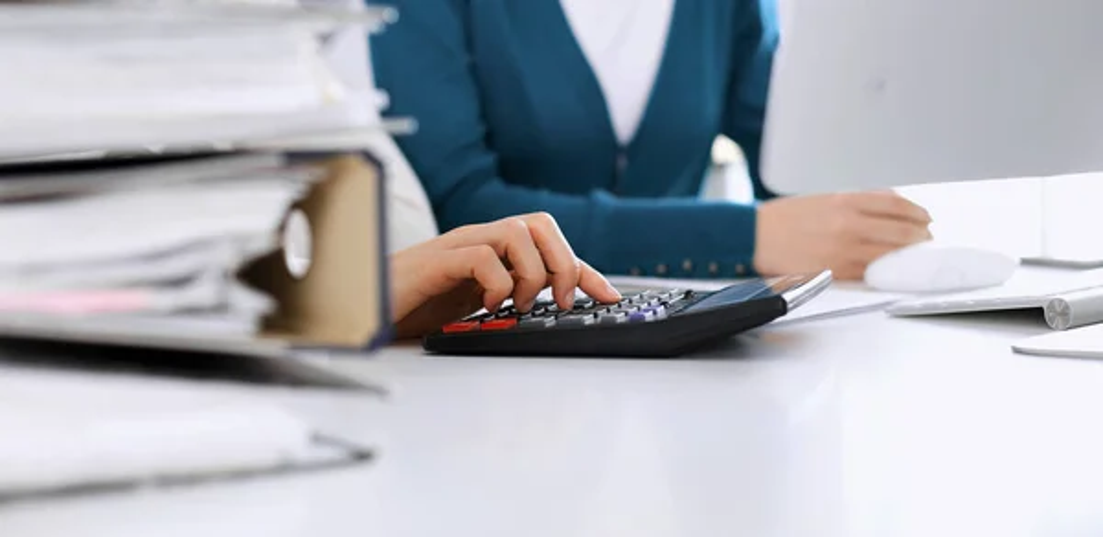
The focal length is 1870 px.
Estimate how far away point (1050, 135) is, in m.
1.002
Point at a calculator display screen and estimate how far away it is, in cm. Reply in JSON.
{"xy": [749, 291], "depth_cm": 92.8}
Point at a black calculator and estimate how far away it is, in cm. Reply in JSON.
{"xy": [629, 322], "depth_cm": 87.8}
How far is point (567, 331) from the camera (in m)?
0.877
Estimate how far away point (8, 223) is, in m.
0.626
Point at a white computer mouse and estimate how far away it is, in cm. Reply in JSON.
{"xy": [938, 269], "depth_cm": 117.1}
